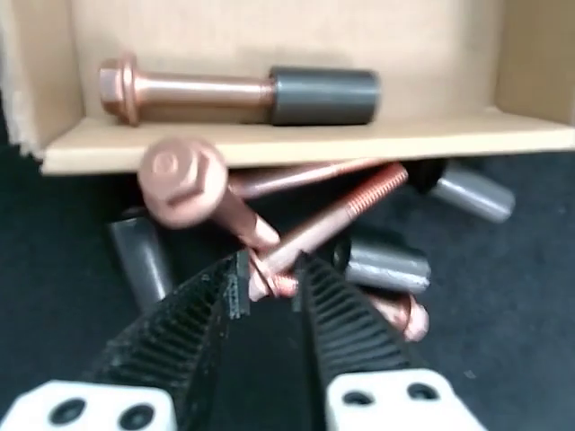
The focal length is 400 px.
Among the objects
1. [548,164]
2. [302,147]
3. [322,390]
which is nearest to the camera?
[322,390]

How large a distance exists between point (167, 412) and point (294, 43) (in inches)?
4.68

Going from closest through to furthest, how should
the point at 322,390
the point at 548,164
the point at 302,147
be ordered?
the point at 322,390 < the point at 302,147 < the point at 548,164

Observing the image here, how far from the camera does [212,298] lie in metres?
0.112

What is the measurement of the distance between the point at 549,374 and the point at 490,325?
4.4 cm

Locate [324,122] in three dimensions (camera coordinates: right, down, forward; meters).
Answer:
(0.012, -0.031, 0.139)

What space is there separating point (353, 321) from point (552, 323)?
0.136m

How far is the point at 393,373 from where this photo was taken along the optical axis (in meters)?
0.080

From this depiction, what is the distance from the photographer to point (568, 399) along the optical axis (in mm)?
195

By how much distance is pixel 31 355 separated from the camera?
14.5 centimetres

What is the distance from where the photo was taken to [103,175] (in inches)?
5.54

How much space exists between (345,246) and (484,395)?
0.339 ft

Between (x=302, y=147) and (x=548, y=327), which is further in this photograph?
(x=548, y=327)

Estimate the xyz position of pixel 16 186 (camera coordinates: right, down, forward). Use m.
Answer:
(-0.091, -0.009, 0.135)

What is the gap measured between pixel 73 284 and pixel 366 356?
10.9 cm

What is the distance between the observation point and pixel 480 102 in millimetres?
159

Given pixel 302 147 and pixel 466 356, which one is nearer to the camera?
pixel 302 147

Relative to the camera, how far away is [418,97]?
0.153 m

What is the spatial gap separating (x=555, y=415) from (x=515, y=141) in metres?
0.153

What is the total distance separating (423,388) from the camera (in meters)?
0.077

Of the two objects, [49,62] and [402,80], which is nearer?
[49,62]

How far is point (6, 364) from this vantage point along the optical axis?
0.474 ft

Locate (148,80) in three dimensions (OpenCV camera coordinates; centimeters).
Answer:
(-4.3, -4.1, 12.6)
